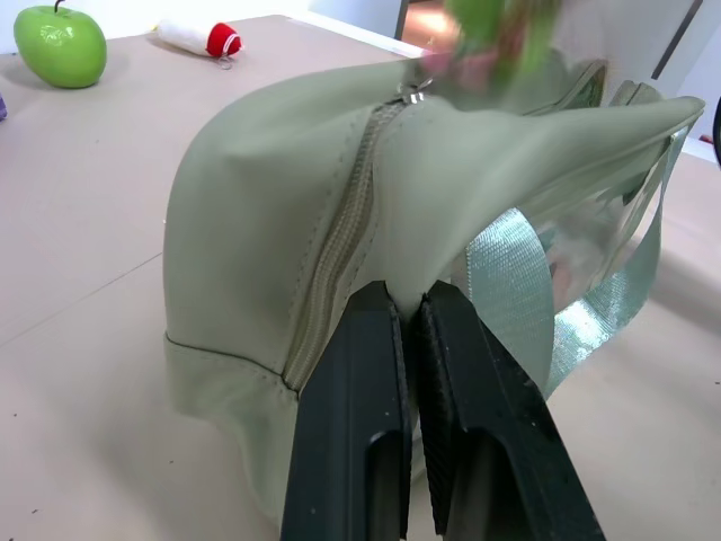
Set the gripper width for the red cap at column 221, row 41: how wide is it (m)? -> 0.037
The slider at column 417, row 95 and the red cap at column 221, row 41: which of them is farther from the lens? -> red cap
